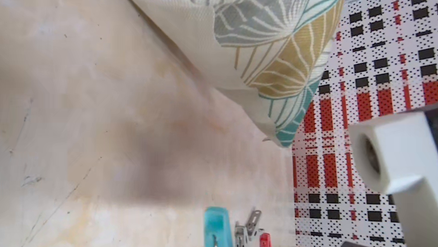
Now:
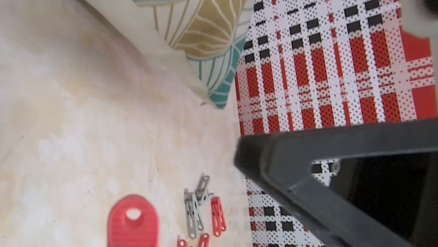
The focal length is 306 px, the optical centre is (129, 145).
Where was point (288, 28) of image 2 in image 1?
[352, 66]
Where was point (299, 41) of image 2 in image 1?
[364, 80]
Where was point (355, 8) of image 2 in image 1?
[431, 51]
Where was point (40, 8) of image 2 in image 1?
[124, 39]
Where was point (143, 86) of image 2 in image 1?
[205, 116]
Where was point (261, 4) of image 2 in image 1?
hidden
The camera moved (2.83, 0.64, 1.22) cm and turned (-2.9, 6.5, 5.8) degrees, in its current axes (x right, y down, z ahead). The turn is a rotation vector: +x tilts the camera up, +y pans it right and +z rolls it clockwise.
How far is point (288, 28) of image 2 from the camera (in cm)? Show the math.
Same point in image 1: (352, 66)
Lens distortion: small, but non-square pixels can throw off triangulation
Depth by eye ≈ 68.5 cm
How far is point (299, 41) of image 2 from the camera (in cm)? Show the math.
Same point in image 1: (364, 80)
Lens distortion: small, but non-square pixels can throw off triangulation
Depth by eye ≈ 66.9 cm
